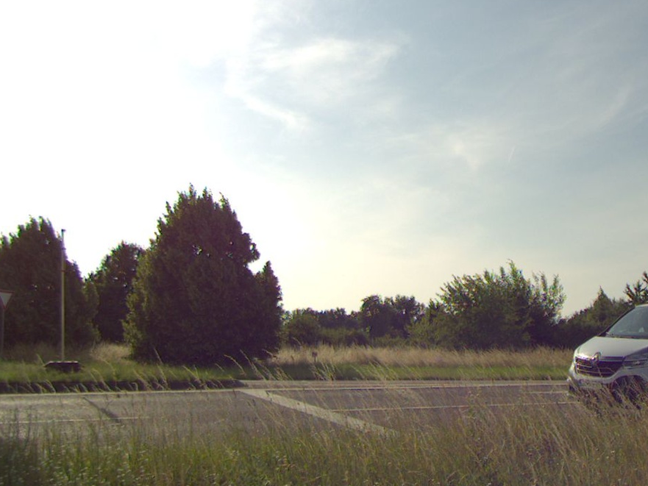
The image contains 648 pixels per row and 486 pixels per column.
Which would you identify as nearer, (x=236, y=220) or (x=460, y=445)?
(x=460, y=445)

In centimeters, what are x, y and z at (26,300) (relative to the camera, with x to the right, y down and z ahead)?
(-1608, 313, 4138)

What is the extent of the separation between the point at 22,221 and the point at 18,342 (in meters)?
7.12

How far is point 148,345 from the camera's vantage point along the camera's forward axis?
107ft

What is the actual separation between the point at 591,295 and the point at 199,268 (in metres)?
35.1

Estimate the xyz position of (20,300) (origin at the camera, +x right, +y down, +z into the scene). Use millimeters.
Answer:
(-16148, 3065, 40782)

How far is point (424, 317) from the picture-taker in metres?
55.1

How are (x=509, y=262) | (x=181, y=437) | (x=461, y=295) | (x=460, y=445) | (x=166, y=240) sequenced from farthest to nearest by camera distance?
(x=509, y=262) → (x=461, y=295) → (x=166, y=240) → (x=460, y=445) → (x=181, y=437)

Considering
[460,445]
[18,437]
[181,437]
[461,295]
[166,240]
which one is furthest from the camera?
[461,295]

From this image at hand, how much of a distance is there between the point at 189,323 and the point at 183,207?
498cm

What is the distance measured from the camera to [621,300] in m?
54.7

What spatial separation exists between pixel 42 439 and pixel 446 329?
42.3 metres

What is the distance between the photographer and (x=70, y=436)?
15.9 feet

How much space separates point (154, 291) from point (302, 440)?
1057 inches

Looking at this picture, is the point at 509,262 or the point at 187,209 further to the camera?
the point at 509,262

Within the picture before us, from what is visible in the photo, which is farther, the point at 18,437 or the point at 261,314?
the point at 261,314

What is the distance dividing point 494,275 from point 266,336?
80.1 ft

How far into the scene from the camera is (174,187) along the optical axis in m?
34.3

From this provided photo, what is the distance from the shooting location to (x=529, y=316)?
5184cm

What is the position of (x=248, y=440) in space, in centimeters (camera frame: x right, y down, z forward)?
(-59, 151, 575)

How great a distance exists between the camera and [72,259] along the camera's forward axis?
4528 centimetres

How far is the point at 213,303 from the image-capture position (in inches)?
1231

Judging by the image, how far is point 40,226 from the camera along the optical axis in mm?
43964
